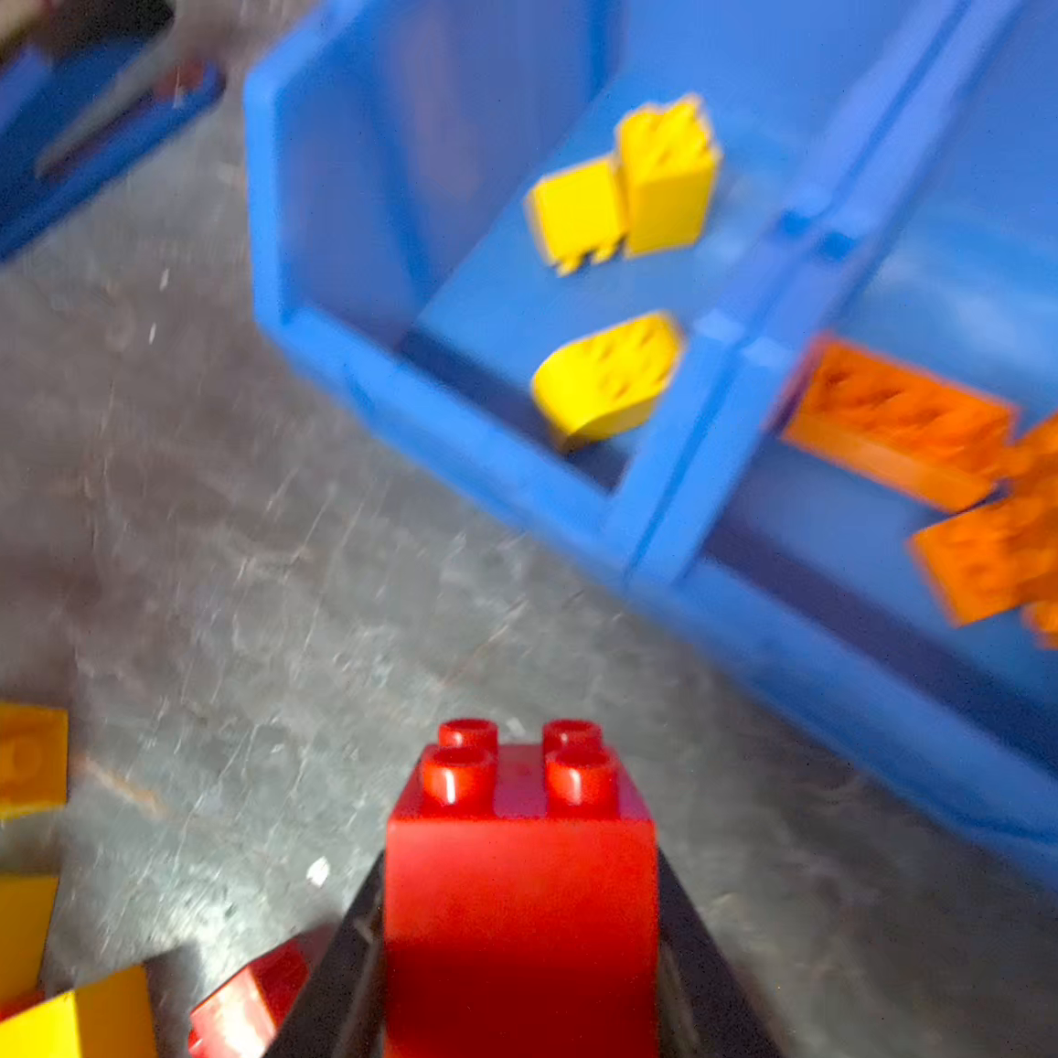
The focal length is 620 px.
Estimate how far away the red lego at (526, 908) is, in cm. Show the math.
Actual size: about 3.4 cm
Edges: (384, 908), (657, 908)
Apparent size = 657 - 384 = 273 px
Distance from the camera = focal length * actual size / apparent size = 620 * 3.4 / 273 = 7.7 cm
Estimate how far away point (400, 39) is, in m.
0.190
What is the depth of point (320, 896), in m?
0.204
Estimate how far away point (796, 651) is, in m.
0.161
